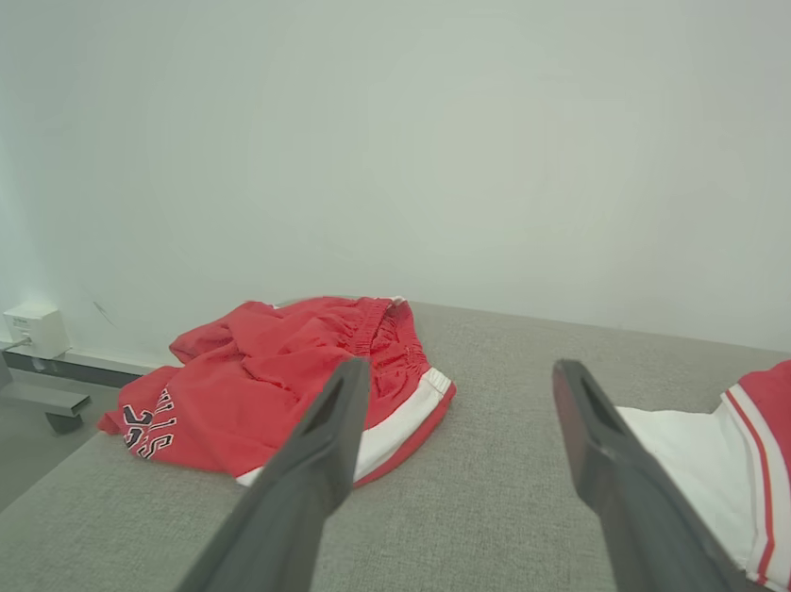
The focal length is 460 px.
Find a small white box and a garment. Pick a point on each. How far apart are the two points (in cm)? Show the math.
Small white box: pixel (34, 319), depth ≈ 80.4 cm
Garment: pixel (210, 413), depth ≈ 29.1 cm
Difference in the image plane ≈ 60.6 cm
Depth difference = 80.4 - 29.1 = 51.3 cm
Straight-line distance = √(difference in the image plane² + depth difference²) = √(60.6² + 51.3²) = 79.4 cm
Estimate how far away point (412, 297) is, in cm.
71.5
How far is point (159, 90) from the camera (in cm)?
64.4
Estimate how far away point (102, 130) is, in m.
0.681
